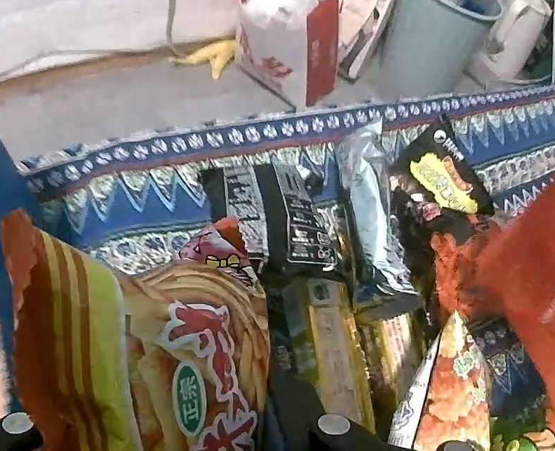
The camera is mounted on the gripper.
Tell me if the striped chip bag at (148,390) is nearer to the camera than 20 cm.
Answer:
yes
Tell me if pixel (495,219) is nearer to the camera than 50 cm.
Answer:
yes
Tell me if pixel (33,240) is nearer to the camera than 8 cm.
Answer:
yes
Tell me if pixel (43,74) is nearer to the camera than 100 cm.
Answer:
yes
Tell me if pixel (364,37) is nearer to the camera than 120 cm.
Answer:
yes
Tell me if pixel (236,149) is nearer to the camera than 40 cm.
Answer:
yes
